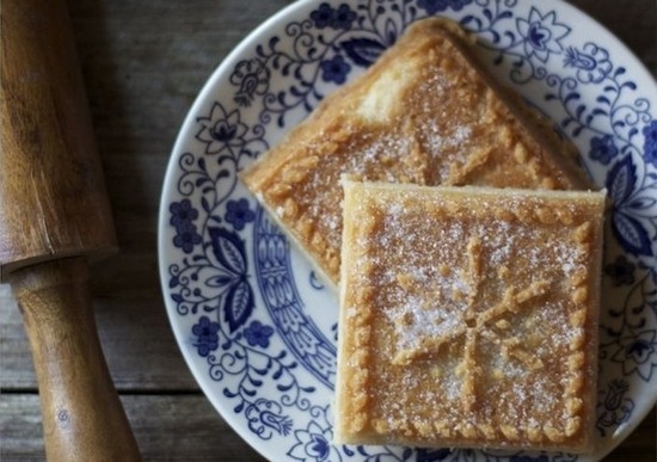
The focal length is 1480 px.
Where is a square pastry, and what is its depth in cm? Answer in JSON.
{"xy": [407, 137], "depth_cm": 42.7}
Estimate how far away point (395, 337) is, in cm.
41.3
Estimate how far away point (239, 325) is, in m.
0.444
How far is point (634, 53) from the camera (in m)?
0.450
